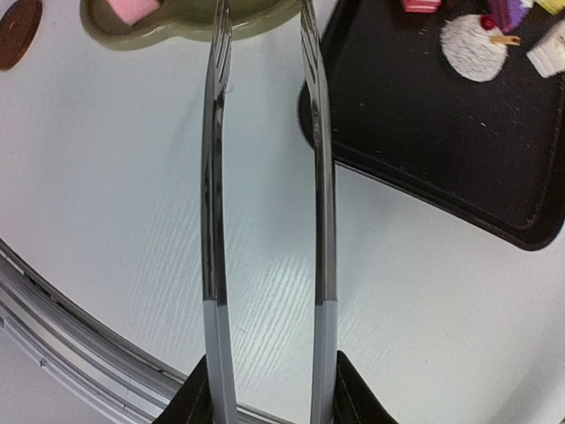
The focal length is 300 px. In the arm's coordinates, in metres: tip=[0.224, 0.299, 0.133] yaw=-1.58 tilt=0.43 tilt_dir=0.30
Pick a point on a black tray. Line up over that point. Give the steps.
Black tray: pixel (475, 149)
Spot straight below the gripper: (300, 271)
Offset right in the picture ≈ 0.143 m
Offset up in the picture ≈ 0.093 m
Picture right, in the arm's axes = (cos(yaw), sin(yaw)) = (cos(-1.58), sin(-1.58)) = (-0.009, -1.000)
Picture up, in the arm's axes = (-sin(yaw), cos(yaw)) = (1.000, -0.009)
Move = offset right × picture right + offset up × picture up = 0.143 × (-0.009, -1.000) + 0.093 × (1.000, -0.009) = (0.092, -0.144) m
Target = tip + move = (0.224, 0.299) + (0.092, -0.144) = (0.316, 0.155) m
Length of the move = √(0.092² + (-0.144)²) = 0.171 m
Lined up already (within 0.02 m)? 0.171 ≥ 0.02, so no
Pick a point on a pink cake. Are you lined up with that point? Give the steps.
Pink cake: pixel (130, 11)
Spot straight below the gripper: (300, 271)
Offset right in the picture ≈ -0.145 m
Offset up in the picture ≈ 0.233 m
Picture right, in the arm's axes = (cos(yaw), sin(yaw)) = (cos(-1.58), sin(-1.58)) = (-0.009, -1.000)
Picture up, in the arm's axes = (-sin(yaw), cos(yaw)) = (1.000, -0.009)
Move = offset right × picture right + offset up × picture up = -0.145 × (-0.009, -1.000) + 0.233 × (1.000, -0.009) = (0.234, 0.143) m
Target = tip + move = (0.224, 0.299) + (0.234, 0.143) = (0.458, 0.442) m
Length of the move = √(0.234² + 0.143²) = 0.274 m
Lined up (within 0.02 m)? 0.274 ≥ 0.02, so no
